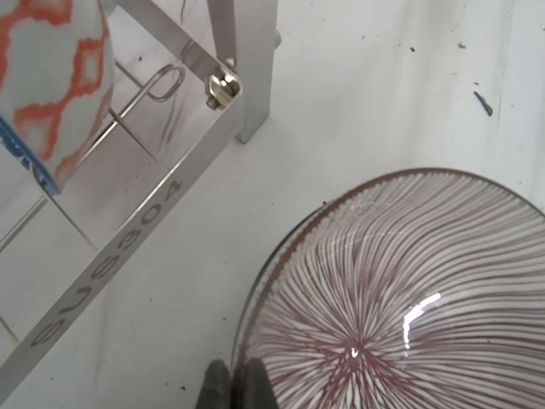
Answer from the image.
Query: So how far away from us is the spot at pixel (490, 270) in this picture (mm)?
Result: 138 millimeters
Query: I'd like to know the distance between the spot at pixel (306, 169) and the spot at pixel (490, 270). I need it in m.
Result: 0.08 meters
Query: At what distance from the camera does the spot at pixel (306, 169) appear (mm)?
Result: 191 millimeters
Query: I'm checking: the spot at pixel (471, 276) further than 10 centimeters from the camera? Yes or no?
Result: yes
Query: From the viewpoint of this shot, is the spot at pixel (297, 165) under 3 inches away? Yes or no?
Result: no
